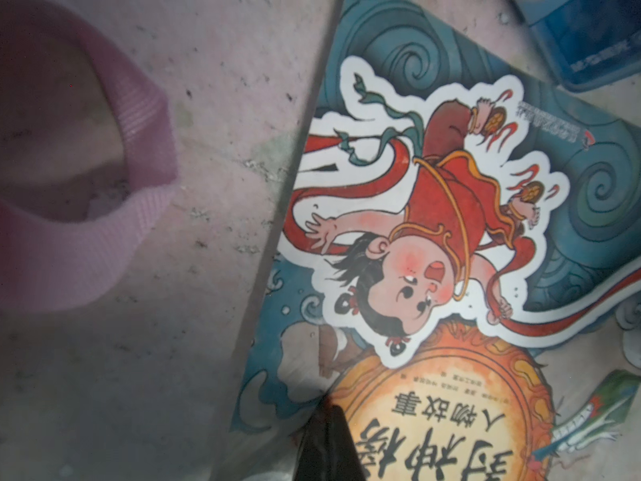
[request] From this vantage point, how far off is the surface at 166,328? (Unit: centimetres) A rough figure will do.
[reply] 8 cm.
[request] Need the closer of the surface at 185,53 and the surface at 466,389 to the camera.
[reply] The surface at 185,53.
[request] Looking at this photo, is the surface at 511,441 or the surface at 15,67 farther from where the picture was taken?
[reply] The surface at 511,441.
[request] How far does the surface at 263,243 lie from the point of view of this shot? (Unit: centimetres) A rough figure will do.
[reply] 9 cm.
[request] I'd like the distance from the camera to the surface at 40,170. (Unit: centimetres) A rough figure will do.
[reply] 7 cm.
